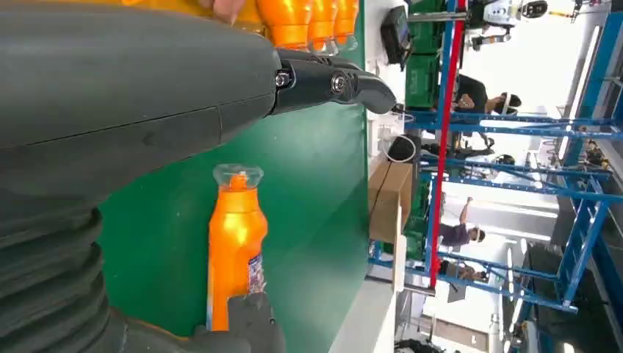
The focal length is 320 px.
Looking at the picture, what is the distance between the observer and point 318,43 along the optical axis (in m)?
0.519

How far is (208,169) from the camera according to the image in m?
0.399
